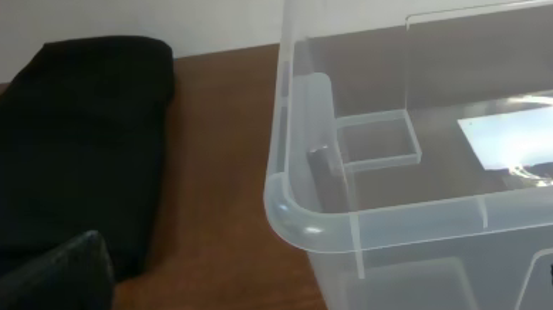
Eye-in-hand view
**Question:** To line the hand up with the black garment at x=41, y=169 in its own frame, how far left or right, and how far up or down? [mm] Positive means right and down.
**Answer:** [-229, 139]

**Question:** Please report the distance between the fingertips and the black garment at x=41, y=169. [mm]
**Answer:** 346

